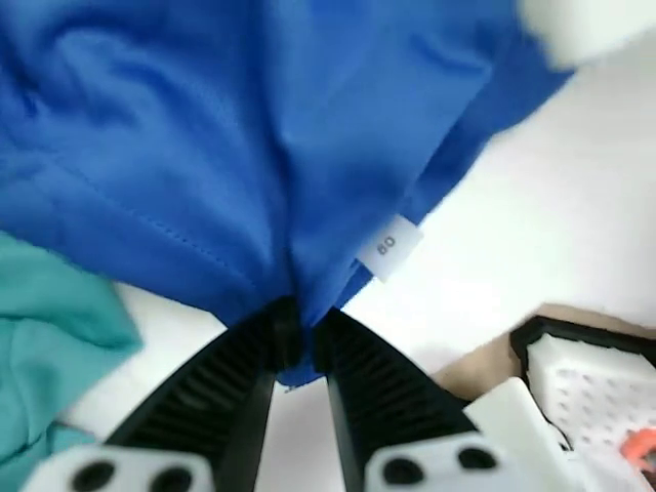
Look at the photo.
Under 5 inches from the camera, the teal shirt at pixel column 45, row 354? No.
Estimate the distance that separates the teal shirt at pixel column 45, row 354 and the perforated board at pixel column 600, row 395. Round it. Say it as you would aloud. Eight inches.
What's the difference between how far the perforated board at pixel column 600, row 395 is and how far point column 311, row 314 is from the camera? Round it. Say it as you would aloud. Two inches.
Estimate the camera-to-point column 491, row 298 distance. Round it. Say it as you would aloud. Seven inches.
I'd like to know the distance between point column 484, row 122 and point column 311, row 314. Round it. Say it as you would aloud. Three inches.
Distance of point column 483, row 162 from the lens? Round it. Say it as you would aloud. Six inches.
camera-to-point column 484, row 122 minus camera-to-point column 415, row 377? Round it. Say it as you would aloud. Two inches.
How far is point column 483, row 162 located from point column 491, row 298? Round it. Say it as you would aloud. Two inches.
